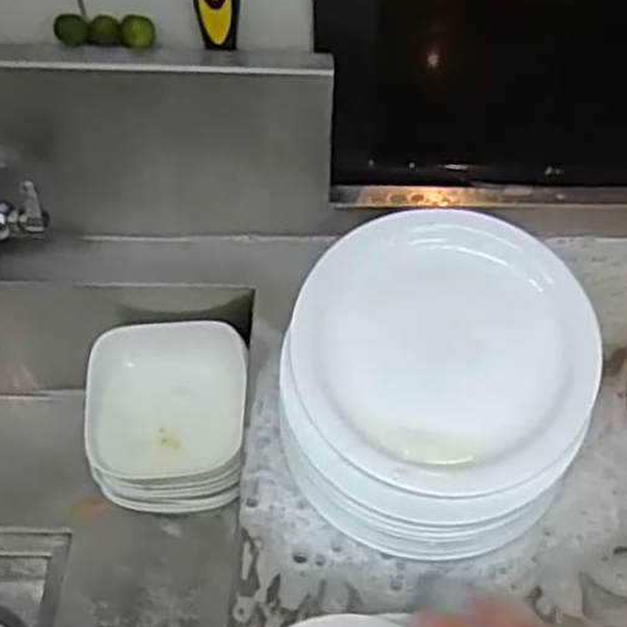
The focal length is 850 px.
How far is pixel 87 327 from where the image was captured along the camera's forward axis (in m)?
0.886

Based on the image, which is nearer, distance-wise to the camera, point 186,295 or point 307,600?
point 307,600

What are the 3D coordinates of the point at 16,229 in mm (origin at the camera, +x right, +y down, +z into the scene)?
(-260, -74, 763)

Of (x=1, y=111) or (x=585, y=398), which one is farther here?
(x=1, y=111)

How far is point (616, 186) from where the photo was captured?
812mm

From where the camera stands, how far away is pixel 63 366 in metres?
0.905

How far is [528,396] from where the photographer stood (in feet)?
2.009

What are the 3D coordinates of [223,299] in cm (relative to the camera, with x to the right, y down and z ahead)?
(-8.6, -1.3, 82.2)

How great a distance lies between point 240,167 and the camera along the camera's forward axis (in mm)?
787

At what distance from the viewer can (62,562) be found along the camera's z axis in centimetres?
84.5

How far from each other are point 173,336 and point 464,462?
1.109ft

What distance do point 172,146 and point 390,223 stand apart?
23.4 cm

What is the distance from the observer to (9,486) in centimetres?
92.1

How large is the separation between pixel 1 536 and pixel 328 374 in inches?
16.91

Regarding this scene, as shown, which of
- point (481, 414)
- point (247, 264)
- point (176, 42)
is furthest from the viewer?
point (247, 264)

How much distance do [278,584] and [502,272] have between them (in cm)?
28.5

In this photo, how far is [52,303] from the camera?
86.3 cm

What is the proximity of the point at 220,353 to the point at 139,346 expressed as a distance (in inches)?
3.09

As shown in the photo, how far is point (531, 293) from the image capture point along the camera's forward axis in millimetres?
633

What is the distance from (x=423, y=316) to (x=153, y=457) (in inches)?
12.62

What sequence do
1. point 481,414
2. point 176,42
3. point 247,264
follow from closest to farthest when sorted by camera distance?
point 481,414, point 176,42, point 247,264

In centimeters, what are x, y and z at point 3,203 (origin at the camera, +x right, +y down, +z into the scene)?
(-26.9, -9.5, 75.6)
